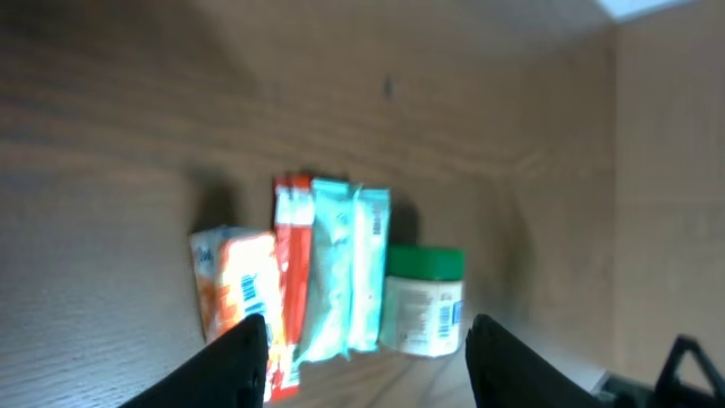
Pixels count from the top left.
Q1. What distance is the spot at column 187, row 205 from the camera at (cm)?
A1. Approx. 21.9 cm.

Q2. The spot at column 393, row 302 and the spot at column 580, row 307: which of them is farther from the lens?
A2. The spot at column 580, row 307.

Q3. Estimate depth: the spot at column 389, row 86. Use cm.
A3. Approx. 32.9 cm.

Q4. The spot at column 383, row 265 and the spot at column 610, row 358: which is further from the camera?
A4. The spot at column 610, row 358.

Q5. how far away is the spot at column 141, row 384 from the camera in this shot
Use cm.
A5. Approx. 20.5 cm.

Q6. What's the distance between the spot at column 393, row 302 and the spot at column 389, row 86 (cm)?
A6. Approx. 18.6 cm.

